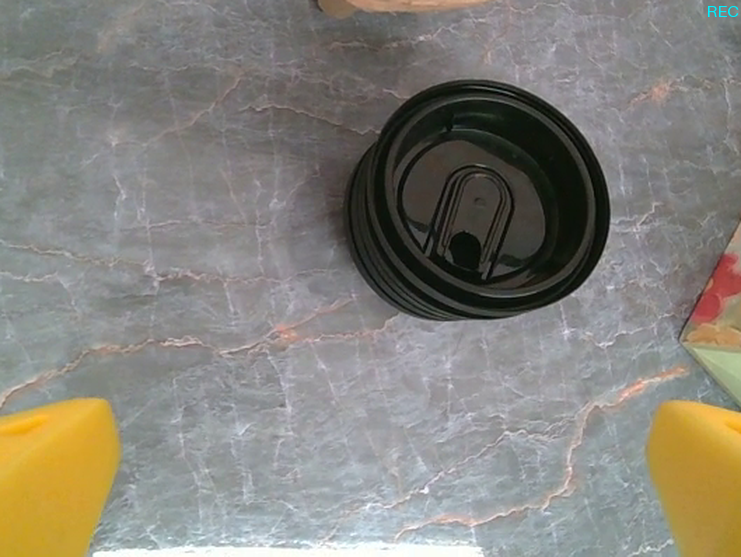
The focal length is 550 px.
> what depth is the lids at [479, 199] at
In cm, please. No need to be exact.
22 centimeters
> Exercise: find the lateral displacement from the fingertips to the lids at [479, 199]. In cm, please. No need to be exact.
Right by 4 centimeters
